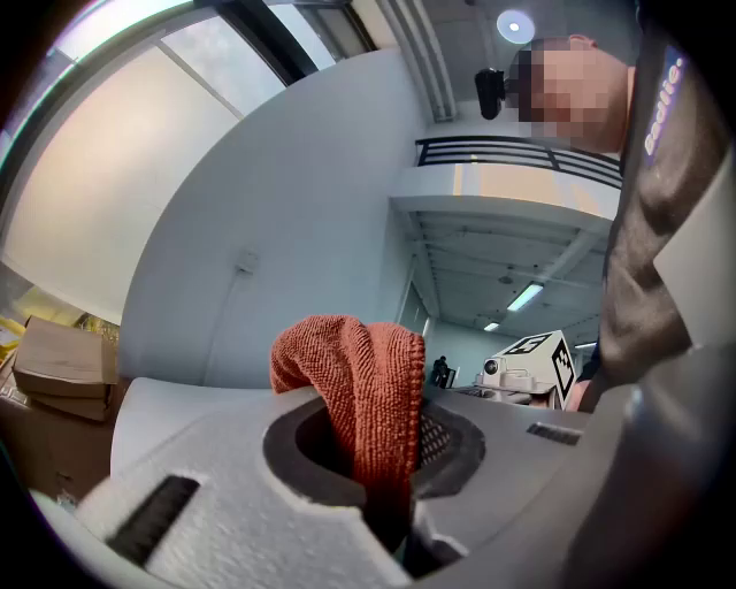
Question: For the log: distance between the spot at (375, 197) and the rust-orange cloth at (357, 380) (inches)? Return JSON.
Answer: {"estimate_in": 59.0}

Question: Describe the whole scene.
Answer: A grey gripper holds a rust-orange textured cloth in the foreground of a large white indoor space with windows and a railed upper level. A person in dark clothing with a blurred face stands at the right, near a white device with black-and-white markers. Cardboard boxes are stacked at the left.

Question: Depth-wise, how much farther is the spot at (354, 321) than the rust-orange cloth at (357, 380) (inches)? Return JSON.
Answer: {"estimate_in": 0.8}

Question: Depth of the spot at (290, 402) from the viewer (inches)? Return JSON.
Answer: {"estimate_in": 2.7}

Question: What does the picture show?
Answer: A fisheye view from a gripper holding a folded rust-orange cloth, with a person standing at the right in a bright white room.

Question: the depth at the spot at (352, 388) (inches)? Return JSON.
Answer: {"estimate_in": 3.0}

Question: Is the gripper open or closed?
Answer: Closed on something.

